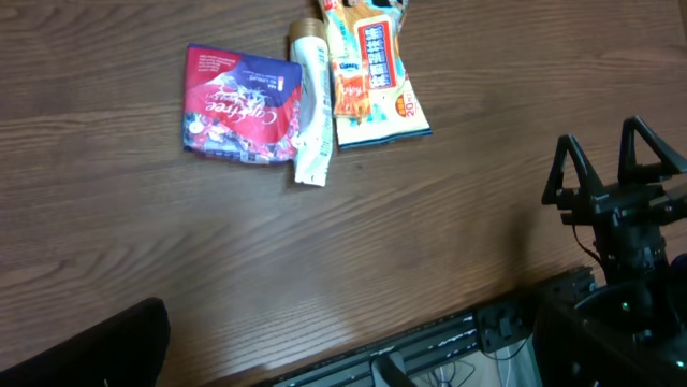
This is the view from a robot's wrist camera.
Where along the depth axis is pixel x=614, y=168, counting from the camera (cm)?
65 centimeters

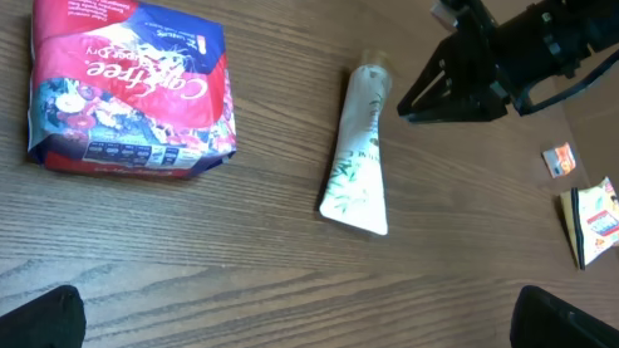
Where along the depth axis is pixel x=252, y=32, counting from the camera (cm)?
42 centimeters

